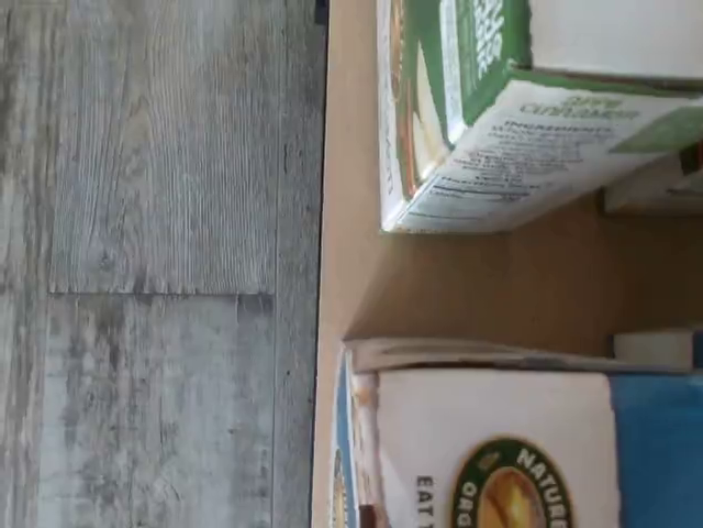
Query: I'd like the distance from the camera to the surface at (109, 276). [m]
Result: It's roughly 0.40 m from the lens.
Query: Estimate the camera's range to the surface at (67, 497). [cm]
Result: That's 38 cm.
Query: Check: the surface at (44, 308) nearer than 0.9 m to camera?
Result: yes
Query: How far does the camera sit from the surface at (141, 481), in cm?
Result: Depth: 38 cm.
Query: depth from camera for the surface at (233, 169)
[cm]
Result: 41 cm.
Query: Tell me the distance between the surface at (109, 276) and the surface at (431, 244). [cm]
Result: Around 20 cm, point to point.
